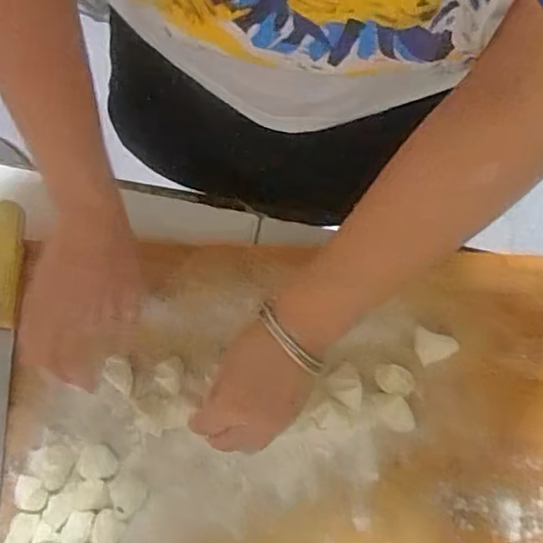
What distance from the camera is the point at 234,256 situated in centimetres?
53.0

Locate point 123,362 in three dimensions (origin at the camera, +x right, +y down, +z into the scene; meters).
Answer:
(-0.126, 0.078, 0.510)

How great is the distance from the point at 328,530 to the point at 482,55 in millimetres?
363

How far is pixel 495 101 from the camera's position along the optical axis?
32.2 centimetres

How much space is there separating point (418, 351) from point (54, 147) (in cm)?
33.0

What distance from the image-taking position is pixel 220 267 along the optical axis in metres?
0.53

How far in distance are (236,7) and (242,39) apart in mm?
20

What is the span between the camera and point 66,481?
1.592 feet

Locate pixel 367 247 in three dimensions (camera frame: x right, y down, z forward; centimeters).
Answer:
(6.4, -1.6, 39.7)

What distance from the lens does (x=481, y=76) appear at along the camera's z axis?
0.33m

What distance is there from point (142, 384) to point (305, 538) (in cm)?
18.1

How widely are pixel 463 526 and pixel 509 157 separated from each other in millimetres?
306

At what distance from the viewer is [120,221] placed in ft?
1.42

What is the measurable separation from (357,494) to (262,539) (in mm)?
84

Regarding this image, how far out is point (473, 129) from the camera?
0.33 meters

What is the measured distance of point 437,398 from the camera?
50.1 centimetres

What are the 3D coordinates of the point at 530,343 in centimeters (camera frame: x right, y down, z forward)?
(22.1, 6.2, 51.1)

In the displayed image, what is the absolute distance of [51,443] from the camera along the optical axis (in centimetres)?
49.6
